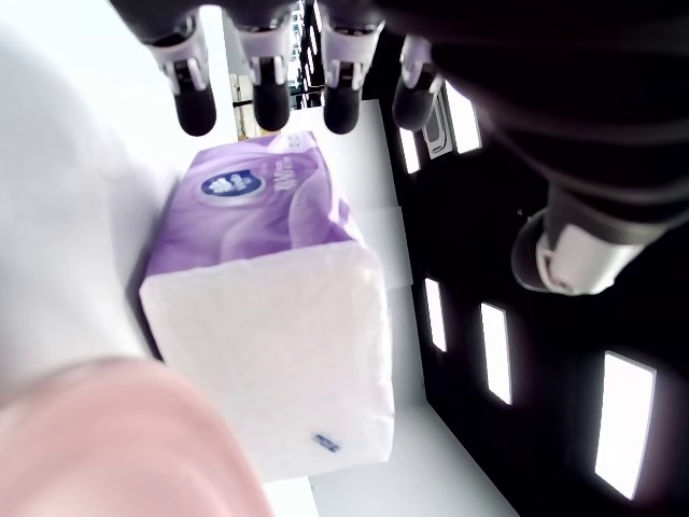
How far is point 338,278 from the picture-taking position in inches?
4.51

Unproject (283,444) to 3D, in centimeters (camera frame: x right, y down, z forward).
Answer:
(-2.0, 6.4, 14.5)

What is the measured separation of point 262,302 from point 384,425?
6.5cm

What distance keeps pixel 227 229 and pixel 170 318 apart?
0.105ft

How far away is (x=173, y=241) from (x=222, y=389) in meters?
0.047

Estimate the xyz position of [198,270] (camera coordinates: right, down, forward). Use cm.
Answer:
(-3.7, 0.3, 11.3)

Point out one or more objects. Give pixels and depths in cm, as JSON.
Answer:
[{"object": "pack", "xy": [275, 335], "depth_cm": 12.1}]

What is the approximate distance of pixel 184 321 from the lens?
4.57 inches

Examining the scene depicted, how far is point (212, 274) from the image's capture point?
112 mm

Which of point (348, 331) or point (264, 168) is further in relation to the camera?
point (264, 168)

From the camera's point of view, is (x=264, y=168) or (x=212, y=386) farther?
(x=264, y=168)

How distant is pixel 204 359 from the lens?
12.3cm

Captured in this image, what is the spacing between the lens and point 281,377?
12.9 centimetres

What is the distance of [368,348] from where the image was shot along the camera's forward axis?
127 mm

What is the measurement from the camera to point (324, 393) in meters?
0.134

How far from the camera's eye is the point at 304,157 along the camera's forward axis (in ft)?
0.602

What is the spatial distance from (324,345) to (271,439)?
0.046 m
